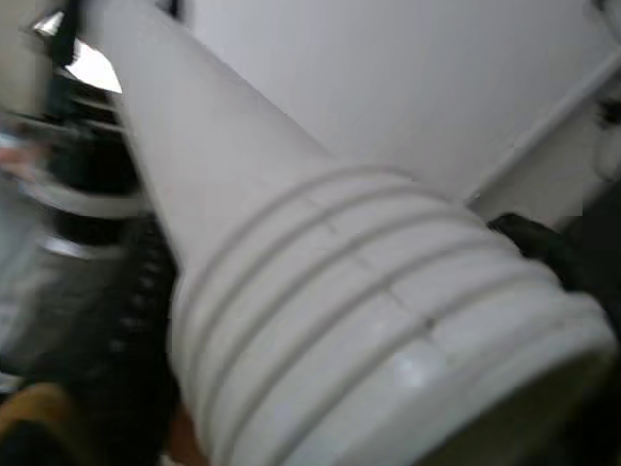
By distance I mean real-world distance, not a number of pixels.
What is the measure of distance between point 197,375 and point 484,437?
1.67 inches

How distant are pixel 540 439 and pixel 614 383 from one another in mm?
15

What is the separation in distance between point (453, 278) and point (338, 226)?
19 millimetres

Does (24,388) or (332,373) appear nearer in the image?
(332,373)

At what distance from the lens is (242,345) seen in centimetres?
6.0

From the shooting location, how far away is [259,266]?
6.5cm

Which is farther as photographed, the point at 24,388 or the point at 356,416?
the point at 24,388

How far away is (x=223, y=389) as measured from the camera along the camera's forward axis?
60mm

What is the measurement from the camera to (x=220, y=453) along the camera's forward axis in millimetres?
61

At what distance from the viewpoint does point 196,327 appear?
6.9 centimetres

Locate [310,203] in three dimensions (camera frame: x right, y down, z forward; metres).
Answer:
(0.000, -0.005, 0.073)

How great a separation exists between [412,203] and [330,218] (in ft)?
0.045

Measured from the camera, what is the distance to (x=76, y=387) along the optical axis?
84mm

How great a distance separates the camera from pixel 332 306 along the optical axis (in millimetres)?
56

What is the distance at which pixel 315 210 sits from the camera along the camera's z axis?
7.1cm

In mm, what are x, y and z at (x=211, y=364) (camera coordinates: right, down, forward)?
(-15, 19, 63)

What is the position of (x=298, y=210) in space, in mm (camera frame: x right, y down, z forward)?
(-2, -4, 72)

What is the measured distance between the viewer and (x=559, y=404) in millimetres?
61

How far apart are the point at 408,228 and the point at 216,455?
0.145 feet
